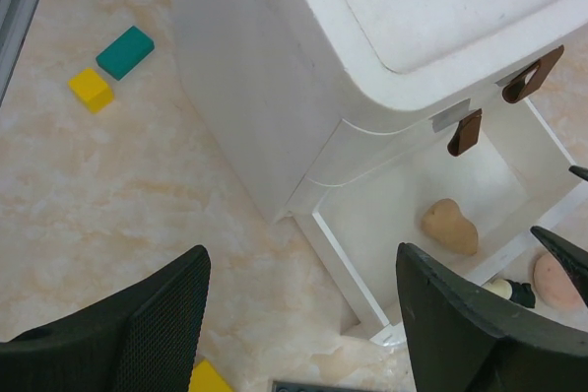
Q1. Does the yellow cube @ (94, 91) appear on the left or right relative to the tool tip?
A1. left

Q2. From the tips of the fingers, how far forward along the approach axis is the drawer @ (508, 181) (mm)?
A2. about 222 millimeters

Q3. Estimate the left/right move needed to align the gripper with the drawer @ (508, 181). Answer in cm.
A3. 21.8 centimeters to the right

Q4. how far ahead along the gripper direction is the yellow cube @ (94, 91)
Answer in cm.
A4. about 22.9 centimeters

